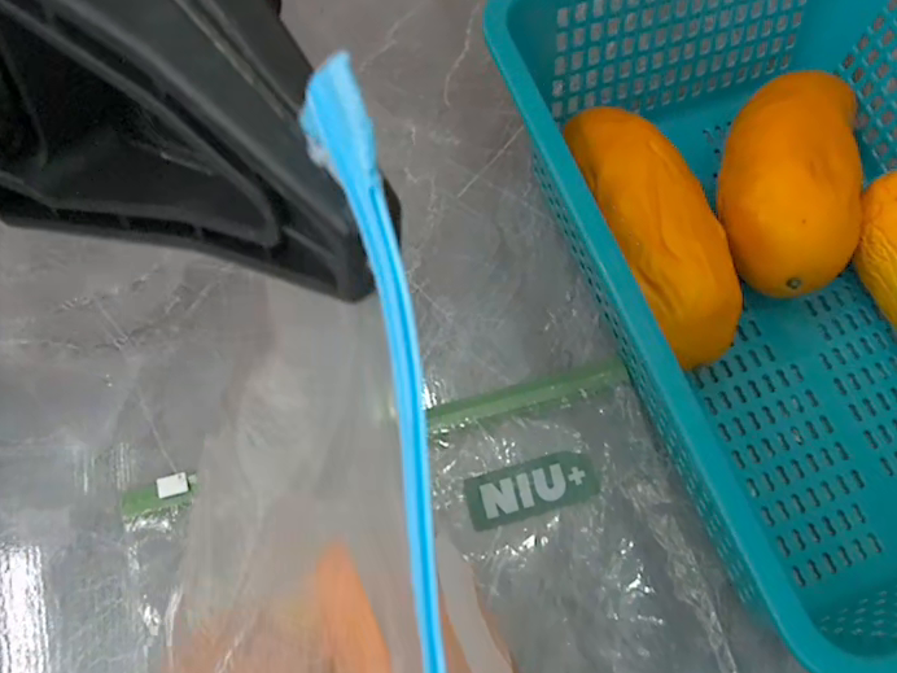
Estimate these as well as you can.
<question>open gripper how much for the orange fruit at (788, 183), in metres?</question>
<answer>Somewhere near 0.073 m.</answer>
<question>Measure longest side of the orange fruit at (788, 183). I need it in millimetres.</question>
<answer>Somewhere around 126 mm.</answer>
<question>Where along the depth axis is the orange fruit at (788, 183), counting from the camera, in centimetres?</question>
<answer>It's about 44.4 cm away.</answer>
